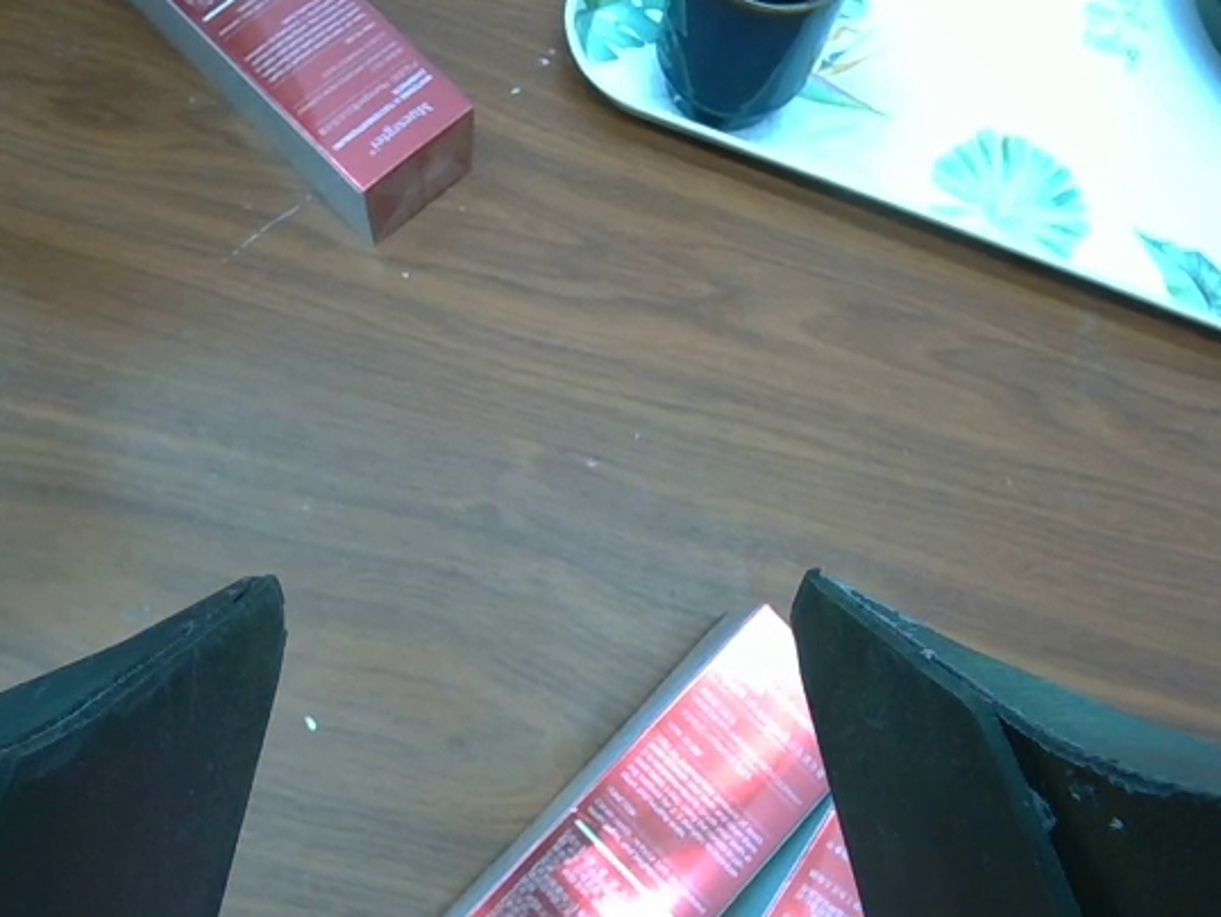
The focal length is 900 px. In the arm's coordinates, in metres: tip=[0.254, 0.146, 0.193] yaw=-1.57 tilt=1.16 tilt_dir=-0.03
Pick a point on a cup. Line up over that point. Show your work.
Cup: at (720, 32)
Going straight down, the gripper lands at: (507, 678)
Error right in the picture ≈ 0.071 m
Error up in the picture ≈ 0.222 m
Picture right, in the arm's axes = (cos(yaw), sin(yaw)) = (cos(-1.57), sin(-1.57)) = (0.001, -1.000)
Picture up, in the arm's axes = (-sin(yaw), cos(yaw)) = (1.000, 0.001)
Move = error right × picture right + error up × picture up = 0.071 × (0.001, -1.000) + 0.222 × (1.000, 0.001) = (0.222, -0.071) m
Goal = tip + move = (0.254, 0.146) + (0.222, -0.071) = (0.476, 0.075) m
Length of the move = √(0.222² + (-0.071)²) = 0.233 m
Already lined up (within 0.02 m)? 0.233 ≥ 0.02, so no
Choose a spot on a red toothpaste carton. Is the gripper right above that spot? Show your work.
Red toothpaste carton: at (257, 10)
Going straight down, the gripper lands at: (507, 678)
Error right in the picture ≈ -0.099 m
Error up in the picture ≈ 0.242 m
Picture right, in the arm's axes = (cos(yaw), sin(yaw)) = (cos(-1.57), sin(-1.57)) = (0.001, -1.000)
Picture up, in the arm's axes = (-sin(yaw), cos(yaw)) = (1.000, 0.001)
Move = error right × picture right + error up × picture up = -0.099 × (0.001, -1.000) + 0.242 × (1.000, 0.001) = (0.242, 0.099) m
Goal = tip + move = (0.254, 0.146) + (0.242, 0.099) = (0.496, 0.245) m
Length of the move = √(0.242² + 0.099²) = 0.261 m
Lined up (within 0.02 m)? 0.261 ≥ 0.02, so no
